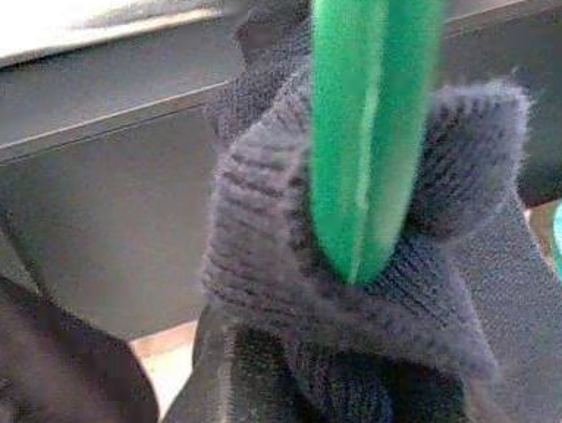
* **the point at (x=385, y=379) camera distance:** 0.064 m.
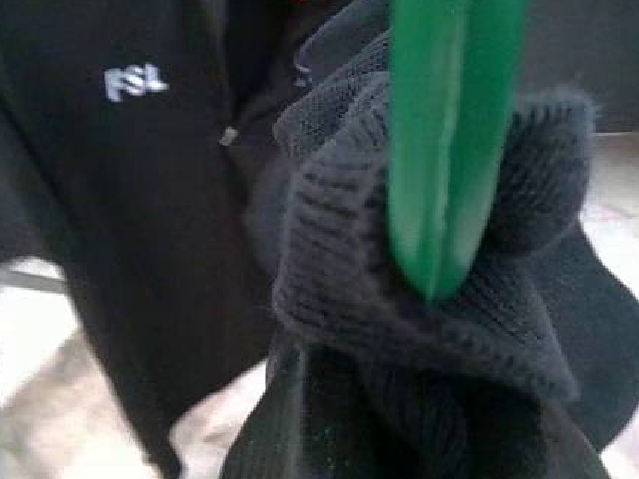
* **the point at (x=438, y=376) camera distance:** 0.062 m.
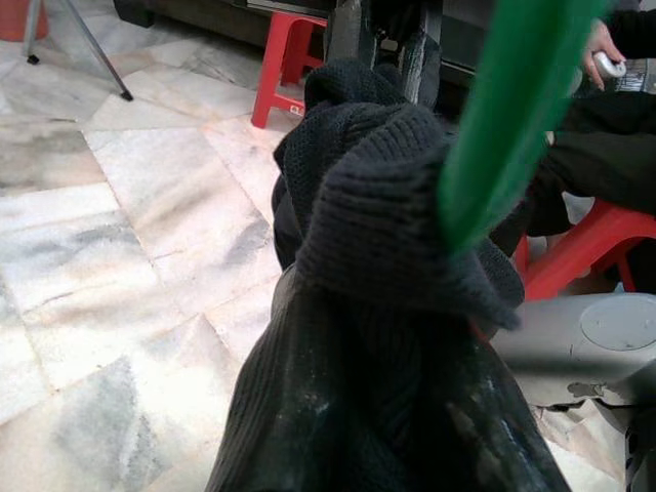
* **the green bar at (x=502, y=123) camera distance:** 0.061 m.
